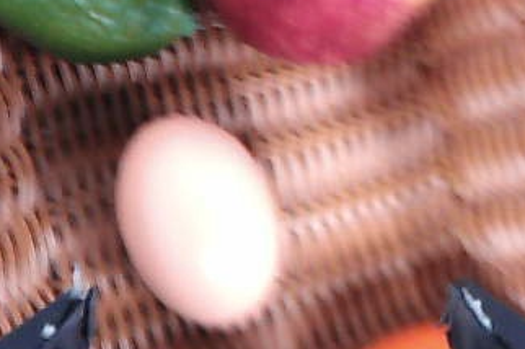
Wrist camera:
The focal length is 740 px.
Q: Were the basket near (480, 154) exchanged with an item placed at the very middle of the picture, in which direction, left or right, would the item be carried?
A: right
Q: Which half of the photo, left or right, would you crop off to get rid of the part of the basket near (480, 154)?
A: right
